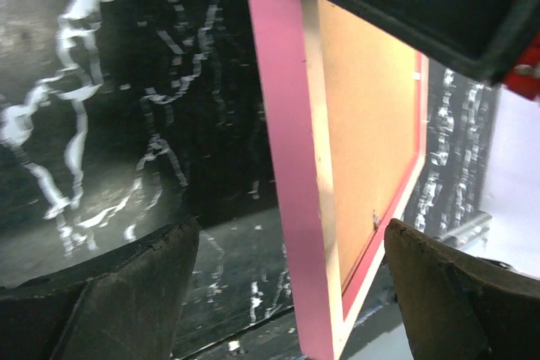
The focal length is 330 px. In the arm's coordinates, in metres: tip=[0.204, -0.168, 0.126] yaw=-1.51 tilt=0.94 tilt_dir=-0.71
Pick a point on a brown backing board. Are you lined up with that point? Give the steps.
Brown backing board: at (368, 59)
Spot straight below the gripper: (290, 221)
Offset right in the image ≈ 0.102 m
Offset up in the image ≈ 0.080 m
Image right, in the arm's axes = (cos(yaw), sin(yaw)) = (cos(-1.51), sin(-1.51)) = (0.061, -0.998)
Image up, in the arm's axes = (-sin(yaw), cos(yaw)) = (0.998, 0.061)
Move = offset right × image right + offset up × image up = 0.102 × (0.061, -0.998) + 0.080 × (0.998, 0.061) = (0.086, -0.097) m
New position = tip + move = (0.204, -0.168) + (0.086, -0.097) = (0.290, -0.265) m
Length of the move = √(0.086² + (-0.097)²) = 0.130 m
Lined up (within 0.02 m)? 0.130 ≥ 0.02, so no
